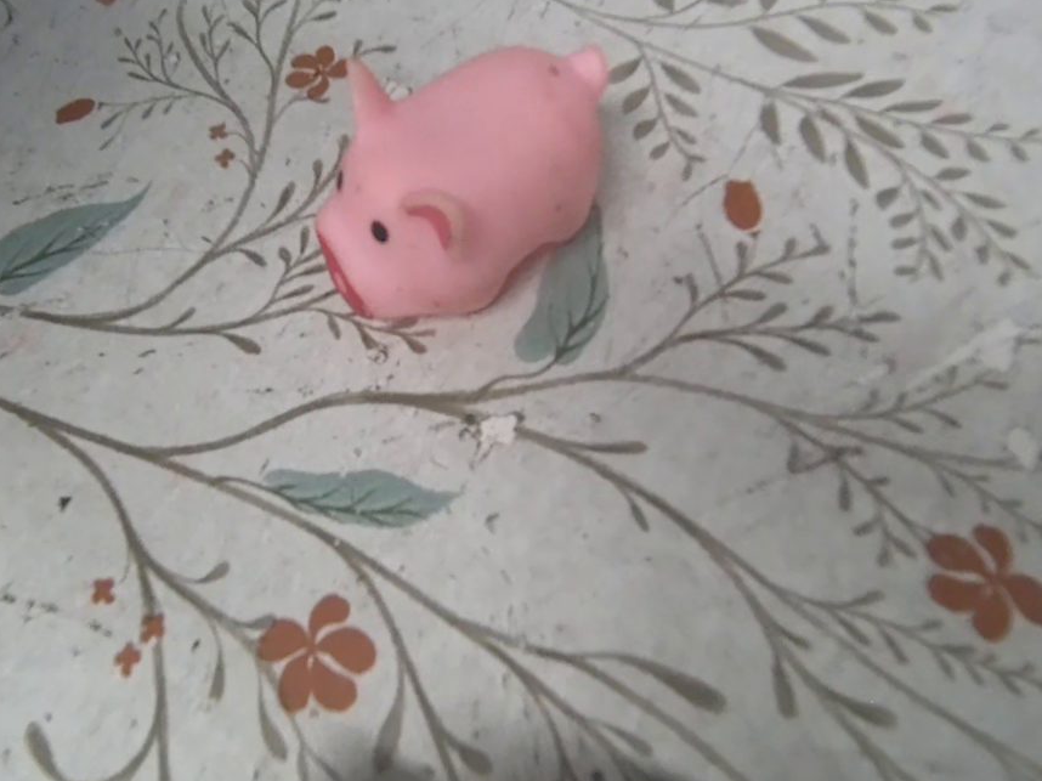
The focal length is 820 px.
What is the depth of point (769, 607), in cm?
10.7
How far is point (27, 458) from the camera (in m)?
0.13
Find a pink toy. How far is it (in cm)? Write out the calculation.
Pixel: (466, 184)
Edges: (337, 184), (596, 184)
Size in the image = 596 − 337 = 259 px
Physical size ≈ 3.8 cm
Distance from the camera = focal length × physical size ÷ size in the image = 820 × 3.8 ÷ 259 = 12.0 cm
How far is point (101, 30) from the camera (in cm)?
17.4
